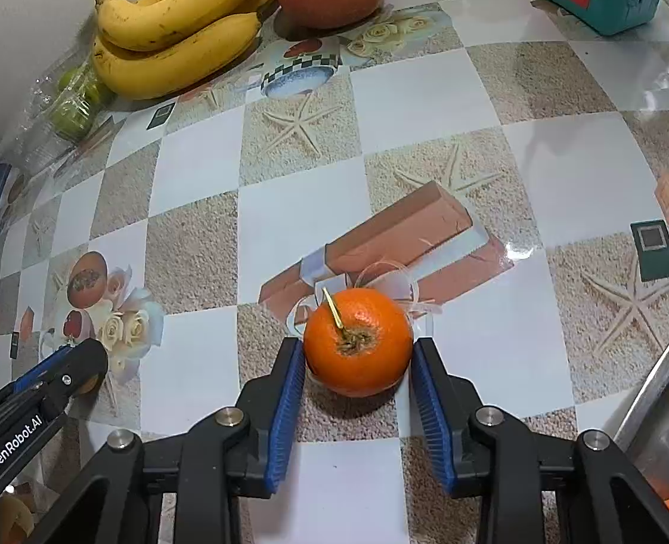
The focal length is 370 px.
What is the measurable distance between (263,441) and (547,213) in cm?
13.1

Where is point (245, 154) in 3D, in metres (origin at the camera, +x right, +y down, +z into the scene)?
(-0.050, -0.064, 0.191)

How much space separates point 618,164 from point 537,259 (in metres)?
0.064

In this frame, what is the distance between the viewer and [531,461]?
0.060 meters

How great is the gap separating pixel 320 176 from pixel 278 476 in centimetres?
13.4

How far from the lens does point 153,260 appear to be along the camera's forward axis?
0.192 m

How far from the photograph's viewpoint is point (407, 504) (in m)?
0.116

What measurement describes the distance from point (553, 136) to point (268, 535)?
8.61 inches

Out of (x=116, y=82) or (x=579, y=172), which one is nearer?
(x=579, y=172)

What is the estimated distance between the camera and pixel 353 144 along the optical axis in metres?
0.171

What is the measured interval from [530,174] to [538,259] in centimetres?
3.9

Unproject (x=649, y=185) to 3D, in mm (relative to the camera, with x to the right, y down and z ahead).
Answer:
(140, -37, 115)

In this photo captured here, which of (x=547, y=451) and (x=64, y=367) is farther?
(x=64, y=367)

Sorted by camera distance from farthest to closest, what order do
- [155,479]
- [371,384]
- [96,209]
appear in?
[96,209] → [371,384] → [155,479]

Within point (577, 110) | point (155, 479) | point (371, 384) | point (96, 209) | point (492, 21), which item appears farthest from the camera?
point (96, 209)

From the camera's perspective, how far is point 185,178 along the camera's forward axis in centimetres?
20.2

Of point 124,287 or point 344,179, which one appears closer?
point 344,179

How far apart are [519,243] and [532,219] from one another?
1.2 centimetres

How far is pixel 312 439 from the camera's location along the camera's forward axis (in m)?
0.136

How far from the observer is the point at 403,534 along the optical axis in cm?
11.2

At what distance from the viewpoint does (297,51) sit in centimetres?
21.1

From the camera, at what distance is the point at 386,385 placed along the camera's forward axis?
0.382 ft

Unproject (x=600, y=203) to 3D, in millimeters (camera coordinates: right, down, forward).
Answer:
(111, -28, 122)
